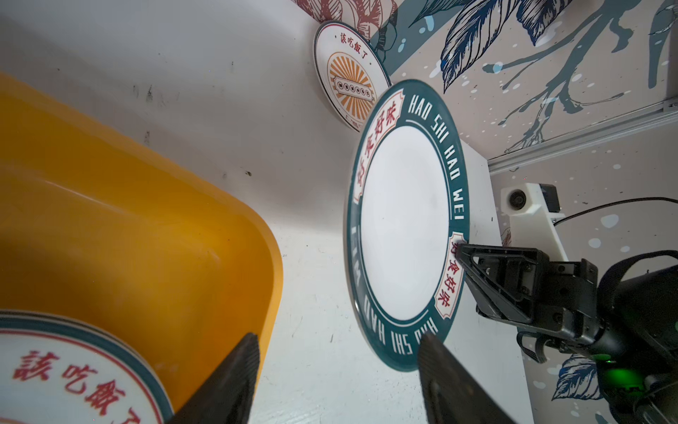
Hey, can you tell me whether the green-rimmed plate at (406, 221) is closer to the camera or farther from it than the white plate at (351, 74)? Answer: Closer
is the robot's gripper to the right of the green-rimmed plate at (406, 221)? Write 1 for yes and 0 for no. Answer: 0
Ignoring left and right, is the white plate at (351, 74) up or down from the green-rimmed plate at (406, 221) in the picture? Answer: Up
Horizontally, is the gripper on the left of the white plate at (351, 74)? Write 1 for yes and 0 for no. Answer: 1
